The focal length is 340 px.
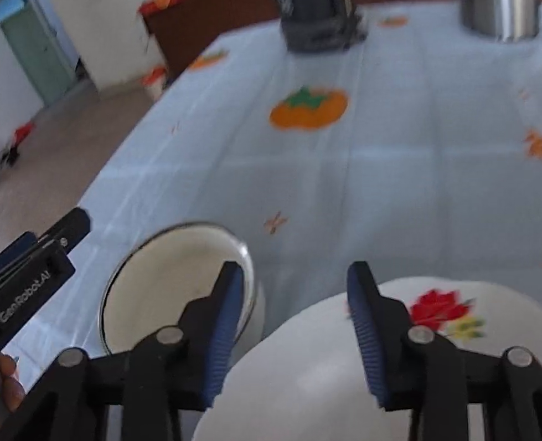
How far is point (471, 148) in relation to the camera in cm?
23.6

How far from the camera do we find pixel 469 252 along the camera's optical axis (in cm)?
18.5

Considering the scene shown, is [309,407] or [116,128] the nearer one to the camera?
[309,407]

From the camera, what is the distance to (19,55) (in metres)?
3.882

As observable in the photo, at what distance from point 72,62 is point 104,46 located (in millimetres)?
2726

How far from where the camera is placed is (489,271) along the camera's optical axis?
0.564 feet

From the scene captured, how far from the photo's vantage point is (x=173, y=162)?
14.37 inches

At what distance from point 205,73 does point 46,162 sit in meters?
3.251

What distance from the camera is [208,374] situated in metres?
0.076

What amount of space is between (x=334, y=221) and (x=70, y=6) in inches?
156.16

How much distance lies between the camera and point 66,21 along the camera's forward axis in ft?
9.224

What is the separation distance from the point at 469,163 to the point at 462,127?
48 mm

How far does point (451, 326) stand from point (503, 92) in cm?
26.9

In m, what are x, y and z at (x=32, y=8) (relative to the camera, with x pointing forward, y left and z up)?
(3.885, 4.208, 3.438)

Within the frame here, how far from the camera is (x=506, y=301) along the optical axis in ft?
0.391

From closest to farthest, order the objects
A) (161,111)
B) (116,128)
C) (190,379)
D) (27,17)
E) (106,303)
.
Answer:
(190,379) < (106,303) < (161,111) < (116,128) < (27,17)

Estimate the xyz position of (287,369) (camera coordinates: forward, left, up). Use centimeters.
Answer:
(15.0, -0.7, -7.1)

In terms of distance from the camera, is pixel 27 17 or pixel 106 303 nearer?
pixel 106 303

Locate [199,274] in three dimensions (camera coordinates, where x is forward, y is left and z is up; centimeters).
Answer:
(23.1, 4.9, -3.8)

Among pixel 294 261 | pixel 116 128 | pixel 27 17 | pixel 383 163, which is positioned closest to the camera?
pixel 294 261

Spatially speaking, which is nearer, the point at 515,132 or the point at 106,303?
the point at 106,303

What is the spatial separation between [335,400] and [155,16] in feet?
8.975

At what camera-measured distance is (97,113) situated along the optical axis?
3.233m
